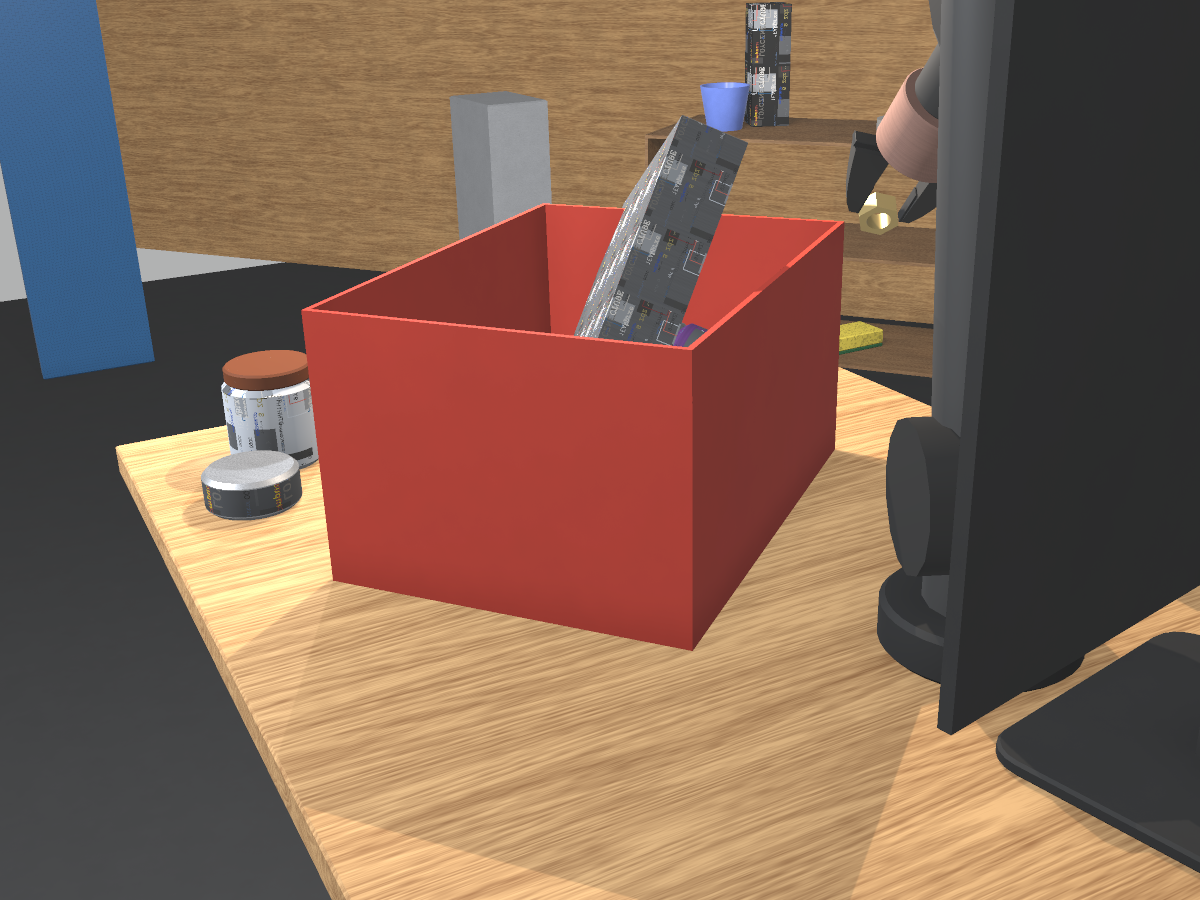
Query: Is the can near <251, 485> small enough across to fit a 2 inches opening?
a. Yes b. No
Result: b
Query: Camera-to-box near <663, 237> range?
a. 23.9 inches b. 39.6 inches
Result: b
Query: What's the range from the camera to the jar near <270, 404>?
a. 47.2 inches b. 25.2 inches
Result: a
